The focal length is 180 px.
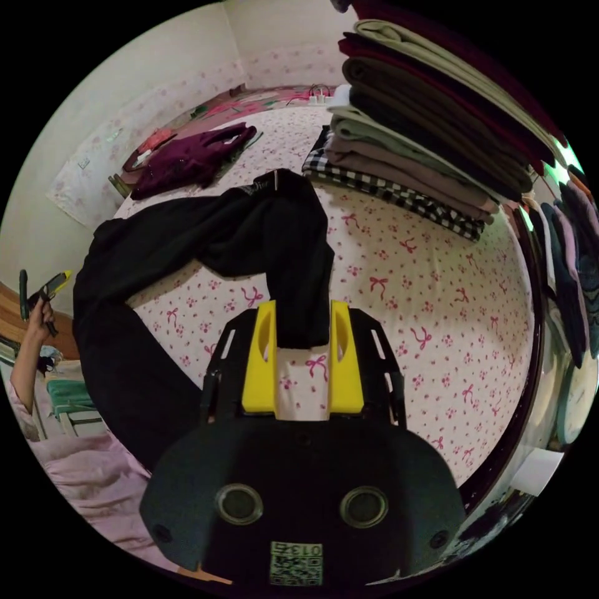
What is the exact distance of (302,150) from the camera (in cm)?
35.6

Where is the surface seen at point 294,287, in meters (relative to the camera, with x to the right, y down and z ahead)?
(-0.009, -0.023, 0.242)

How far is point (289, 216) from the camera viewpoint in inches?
10.50

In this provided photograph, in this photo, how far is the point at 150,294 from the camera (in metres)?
0.28

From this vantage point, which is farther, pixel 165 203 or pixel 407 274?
pixel 165 203

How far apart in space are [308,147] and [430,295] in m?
0.46

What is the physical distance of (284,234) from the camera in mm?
262

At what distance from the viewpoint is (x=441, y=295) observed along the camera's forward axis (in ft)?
0.75

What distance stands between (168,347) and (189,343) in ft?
0.16

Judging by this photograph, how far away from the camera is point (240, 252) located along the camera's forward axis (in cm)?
25.8

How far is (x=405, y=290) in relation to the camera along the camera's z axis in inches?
9.27

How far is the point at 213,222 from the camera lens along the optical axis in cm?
25.5

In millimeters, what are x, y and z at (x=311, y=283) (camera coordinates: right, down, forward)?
(14, -29, 238)

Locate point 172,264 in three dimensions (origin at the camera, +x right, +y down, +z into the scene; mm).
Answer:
(-242, -76, 274)

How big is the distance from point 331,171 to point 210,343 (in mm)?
364

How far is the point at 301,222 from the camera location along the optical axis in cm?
26.4

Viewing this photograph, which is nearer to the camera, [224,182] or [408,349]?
[408,349]

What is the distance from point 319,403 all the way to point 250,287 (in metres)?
0.19

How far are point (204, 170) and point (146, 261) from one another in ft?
0.85

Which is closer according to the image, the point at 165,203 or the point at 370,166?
the point at 370,166

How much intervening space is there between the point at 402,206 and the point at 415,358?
0.27 m
